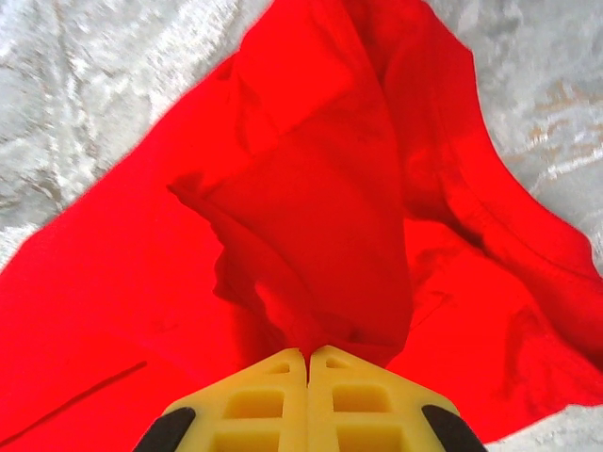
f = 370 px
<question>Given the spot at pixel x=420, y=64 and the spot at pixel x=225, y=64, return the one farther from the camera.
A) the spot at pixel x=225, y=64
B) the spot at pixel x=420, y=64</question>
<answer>A) the spot at pixel x=225, y=64</answer>
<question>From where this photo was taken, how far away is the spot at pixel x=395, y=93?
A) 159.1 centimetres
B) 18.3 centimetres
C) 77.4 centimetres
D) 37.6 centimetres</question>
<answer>B) 18.3 centimetres</answer>
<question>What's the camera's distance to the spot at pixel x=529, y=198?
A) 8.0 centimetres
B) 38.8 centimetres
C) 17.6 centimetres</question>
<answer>C) 17.6 centimetres</answer>
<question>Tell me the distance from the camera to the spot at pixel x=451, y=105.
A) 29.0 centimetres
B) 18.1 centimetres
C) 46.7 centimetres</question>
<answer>B) 18.1 centimetres</answer>
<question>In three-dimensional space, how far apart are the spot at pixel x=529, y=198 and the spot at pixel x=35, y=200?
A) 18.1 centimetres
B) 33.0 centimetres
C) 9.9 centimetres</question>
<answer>B) 33.0 centimetres</answer>
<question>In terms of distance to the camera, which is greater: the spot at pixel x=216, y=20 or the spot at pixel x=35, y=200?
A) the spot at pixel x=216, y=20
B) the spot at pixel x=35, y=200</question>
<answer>B) the spot at pixel x=35, y=200</answer>
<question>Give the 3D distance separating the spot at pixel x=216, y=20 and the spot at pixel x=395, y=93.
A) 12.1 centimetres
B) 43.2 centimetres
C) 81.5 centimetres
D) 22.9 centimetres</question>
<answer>A) 12.1 centimetres</answer>
